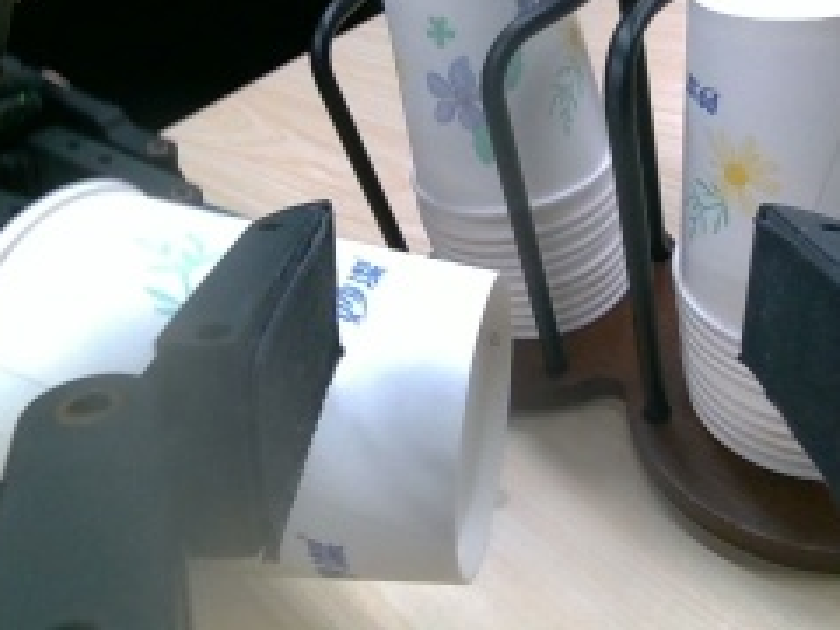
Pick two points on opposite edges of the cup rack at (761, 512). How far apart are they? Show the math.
Physical span ≈ 15.1 cm
Edges: (535, 7), (746, 552)
Span in pixels = √((746 − 535)² + (552 − 7)²) = 584 px
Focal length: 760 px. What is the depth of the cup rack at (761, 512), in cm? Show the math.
Depth = focal length × physical span / span in pixels = 760 × 15.1 / 584 = 19.7 cm
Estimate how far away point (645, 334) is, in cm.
20.8
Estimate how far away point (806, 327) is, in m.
0.09
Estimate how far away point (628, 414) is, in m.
0.24
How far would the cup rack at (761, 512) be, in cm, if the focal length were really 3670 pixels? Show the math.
Depth = focal length × physical span / span in pixels = 3670 × 15.1 / 584 = 94.9 cm
